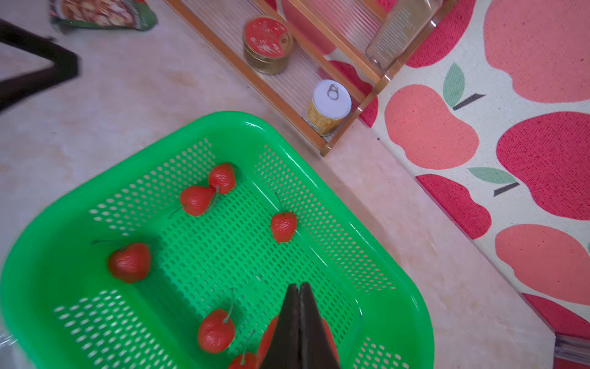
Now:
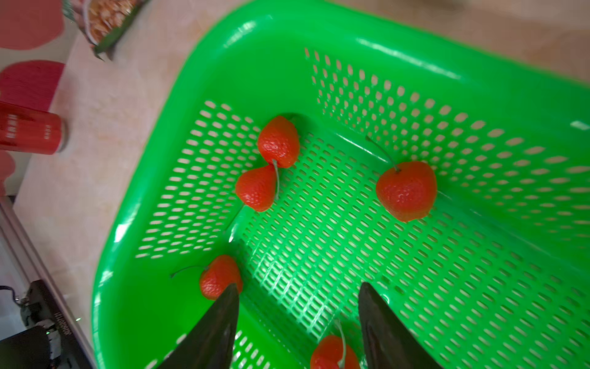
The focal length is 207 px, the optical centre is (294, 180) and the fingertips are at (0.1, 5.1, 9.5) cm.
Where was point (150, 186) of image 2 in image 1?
[135, 170]
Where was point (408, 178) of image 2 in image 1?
[286, 218]
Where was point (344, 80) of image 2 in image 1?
[275, 164]
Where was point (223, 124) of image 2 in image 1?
[202, 152]
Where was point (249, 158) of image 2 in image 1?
[198, 178]
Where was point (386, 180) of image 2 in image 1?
[276, 217]
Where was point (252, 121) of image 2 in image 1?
[214, 158]
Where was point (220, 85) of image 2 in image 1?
[215, 134]
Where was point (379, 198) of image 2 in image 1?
[270, 227]
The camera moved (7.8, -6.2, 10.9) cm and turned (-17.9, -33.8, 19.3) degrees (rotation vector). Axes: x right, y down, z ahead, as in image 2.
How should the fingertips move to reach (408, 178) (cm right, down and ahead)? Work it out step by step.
Match in image 1: (286, 218)
Lens distortion: small, but non-square pixels can throw off triangulation
Depth ≈ 14.6 cm
Right of the camera = (x - centre x) × depth / focal length = (408 - 294) × 14.6 / 207 = 8.0 cm
Down from the camera = (y - centre y) × depth / focal length = (178 - 180) × 14.6 / 207 = -0.1 cm
From the fingertips = (right, down, depth) - fingertips = (8.0, -0.1, 14.6) - (0.1, 5.1, 9.5) = (7.9, -5.2, 5.1) cm
Would closing now pinch that exact spot? no
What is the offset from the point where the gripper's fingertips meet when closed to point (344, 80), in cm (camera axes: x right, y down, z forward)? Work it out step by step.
Match in image 1: (275, 164)
Lens distortion: small
Corrected for the turn = (275, 164) rotated by (17.9, 33.8, -19.3) degrees = (390, 73)
Disparity in x = 390 - 344 = 46 px
Pixels from centre = 390 - 294 = 96 px
Depth = (focal length × move right - pixels from centre × move ahead) / disparity = (207 × 7.8 - 96 × 10.9) / 46 = (1614.6 - 1046.4) / 46 = 568.2 / 46 = 12.4 cm
Right of the camera ≈ 2.9 cm
Down from the camera ≈ -5.6 cm
From the fingertips = (right, down, depth) - fingertips = (2.9, -5.6, 12.4) - (0.1, 5.1, 9.5) = (2.8, -10.7, 2.9) cm
Would closing now pinch that exact spot? no
